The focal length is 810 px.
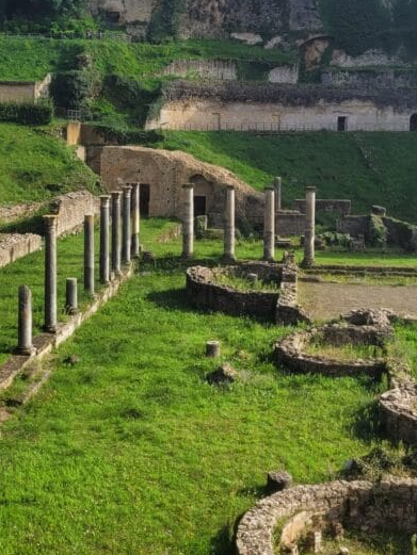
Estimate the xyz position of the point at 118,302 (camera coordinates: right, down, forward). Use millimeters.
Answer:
(-2495, 662, 22564)

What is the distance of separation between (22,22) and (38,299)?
40957 mm

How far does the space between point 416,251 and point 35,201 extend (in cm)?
1606

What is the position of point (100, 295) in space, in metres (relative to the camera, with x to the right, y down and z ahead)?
(-2.95, 0.48, 22.15)

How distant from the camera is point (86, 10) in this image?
6267 centimetres

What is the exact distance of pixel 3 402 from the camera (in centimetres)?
1380

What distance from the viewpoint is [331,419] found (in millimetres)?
14036

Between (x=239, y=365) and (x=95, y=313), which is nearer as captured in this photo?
(x=239, y=365)

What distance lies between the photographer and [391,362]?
54.0 feet

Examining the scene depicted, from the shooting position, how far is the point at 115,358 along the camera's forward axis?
1683 centimetres

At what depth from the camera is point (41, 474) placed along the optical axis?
1099 centimetres

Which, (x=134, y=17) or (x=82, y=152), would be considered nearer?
(x=82, y=152)

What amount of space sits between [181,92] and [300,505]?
144 ft

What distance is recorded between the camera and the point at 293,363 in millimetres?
16730

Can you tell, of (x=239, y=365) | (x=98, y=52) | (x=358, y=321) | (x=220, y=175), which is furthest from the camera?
(x=98, y=52)

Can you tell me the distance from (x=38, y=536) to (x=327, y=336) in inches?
413

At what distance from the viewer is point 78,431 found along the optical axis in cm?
1273

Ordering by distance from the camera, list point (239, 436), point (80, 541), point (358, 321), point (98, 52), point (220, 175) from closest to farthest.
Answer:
point (80, 541), point (239, 436), point (358, 321), point (220, 175), point (98, 52)

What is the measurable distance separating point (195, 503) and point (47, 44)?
45.9 metres

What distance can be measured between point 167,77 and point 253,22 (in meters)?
18.2

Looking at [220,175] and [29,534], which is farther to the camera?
[220,175]

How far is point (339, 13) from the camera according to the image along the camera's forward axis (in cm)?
6508

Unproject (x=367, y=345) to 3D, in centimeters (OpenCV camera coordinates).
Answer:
(354, 149, 1837)
